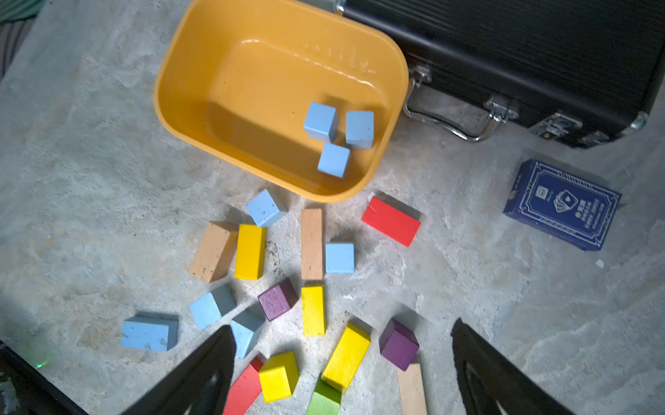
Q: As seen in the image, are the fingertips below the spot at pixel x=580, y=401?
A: No.
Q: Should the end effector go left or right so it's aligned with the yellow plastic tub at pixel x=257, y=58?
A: It's left for the yellow plastic tub at pixel x=257, y=58.
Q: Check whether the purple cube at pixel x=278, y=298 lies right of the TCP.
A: no
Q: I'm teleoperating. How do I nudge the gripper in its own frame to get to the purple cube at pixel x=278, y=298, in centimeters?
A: The hand-frame displacement from the fingertips to the purple cube at pixel x=278, y=298 is 6.5 centimeters left, 10.8 centimeters down and 11.8 centimeters forward.
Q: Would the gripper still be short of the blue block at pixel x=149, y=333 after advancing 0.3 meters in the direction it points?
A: no
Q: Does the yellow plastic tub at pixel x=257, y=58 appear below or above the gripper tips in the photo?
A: The yellow plastic tub at pixel x=257, y=58 appears above the gripper tips in the photo.
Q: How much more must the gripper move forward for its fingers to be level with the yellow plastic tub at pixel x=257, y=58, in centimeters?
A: Approximately 28.1 centimeters.
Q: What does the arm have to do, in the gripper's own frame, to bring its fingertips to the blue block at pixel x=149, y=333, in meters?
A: In the gripper frame, the offset from the fingertips to the blue block at pixel x=149, y=333 is 0.226 meters left, 0.163 meters down and 0.119 meters forward.
